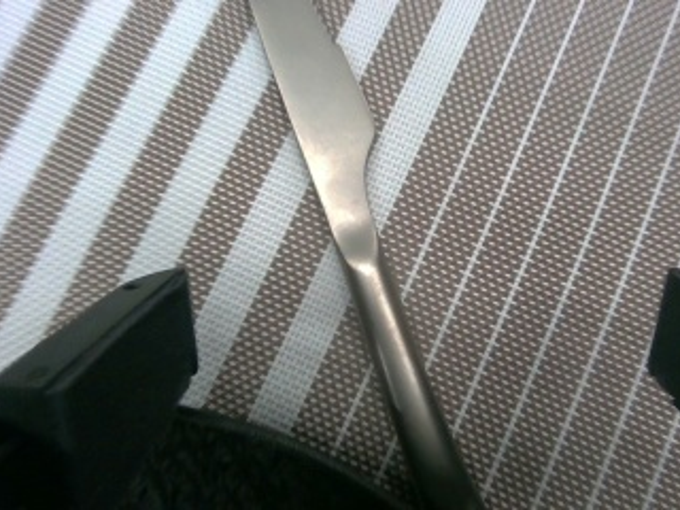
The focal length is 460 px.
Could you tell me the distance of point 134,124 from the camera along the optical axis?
0.13 m

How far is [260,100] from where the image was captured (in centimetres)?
12.8

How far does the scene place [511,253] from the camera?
0.388 ft

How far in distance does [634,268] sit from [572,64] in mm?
59

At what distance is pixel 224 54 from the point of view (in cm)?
13.0

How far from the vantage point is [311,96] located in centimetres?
12.6

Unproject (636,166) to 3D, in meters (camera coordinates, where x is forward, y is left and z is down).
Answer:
(0.119, -0.081, -0.024)

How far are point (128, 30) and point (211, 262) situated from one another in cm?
7.0

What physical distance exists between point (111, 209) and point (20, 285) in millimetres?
30

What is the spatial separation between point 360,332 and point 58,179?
90mm

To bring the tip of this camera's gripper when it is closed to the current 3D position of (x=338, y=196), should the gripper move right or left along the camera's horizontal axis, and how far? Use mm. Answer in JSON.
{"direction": "left", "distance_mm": 18}

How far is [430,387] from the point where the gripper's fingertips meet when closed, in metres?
0.03

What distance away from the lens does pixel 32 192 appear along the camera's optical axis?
0.423 ft

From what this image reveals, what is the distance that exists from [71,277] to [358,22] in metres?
0.10

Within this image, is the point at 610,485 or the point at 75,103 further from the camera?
the point at 75,103

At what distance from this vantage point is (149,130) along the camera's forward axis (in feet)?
0.42

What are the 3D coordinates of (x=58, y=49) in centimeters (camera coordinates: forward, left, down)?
(13.4, 7.8, -5.7)

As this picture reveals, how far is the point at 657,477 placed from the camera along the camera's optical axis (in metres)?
0.11

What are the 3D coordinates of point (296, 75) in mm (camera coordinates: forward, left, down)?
(127, 12, -49)

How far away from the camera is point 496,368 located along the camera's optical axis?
11.5 cm

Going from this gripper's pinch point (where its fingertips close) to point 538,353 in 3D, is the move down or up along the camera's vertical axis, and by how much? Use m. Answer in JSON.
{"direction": "down", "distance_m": 0.019}

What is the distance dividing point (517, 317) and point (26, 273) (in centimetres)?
12.8

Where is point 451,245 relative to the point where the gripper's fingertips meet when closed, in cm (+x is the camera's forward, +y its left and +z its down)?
(0.8, -1.1, -0.9)
